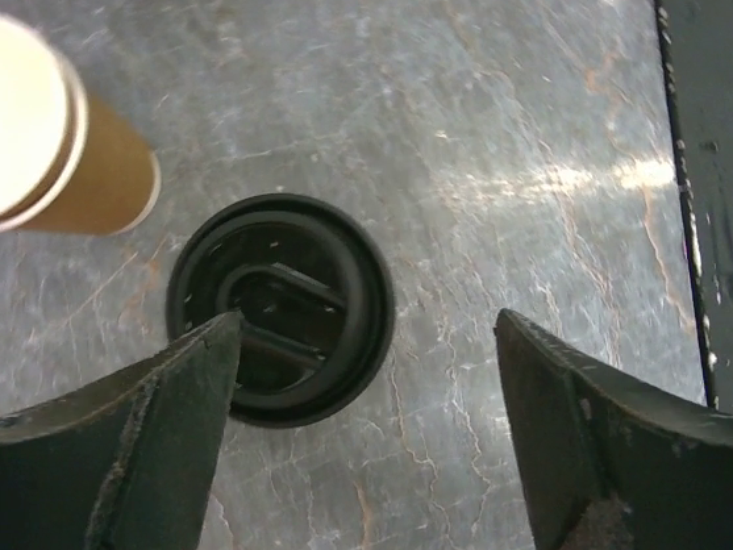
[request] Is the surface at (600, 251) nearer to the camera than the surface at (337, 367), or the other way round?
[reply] the surface at (337, 367)
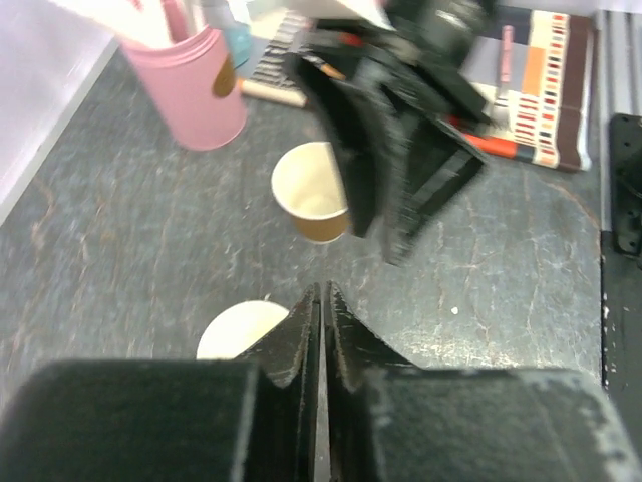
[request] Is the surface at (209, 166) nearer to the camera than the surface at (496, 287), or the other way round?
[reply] the surface at (496, 287)
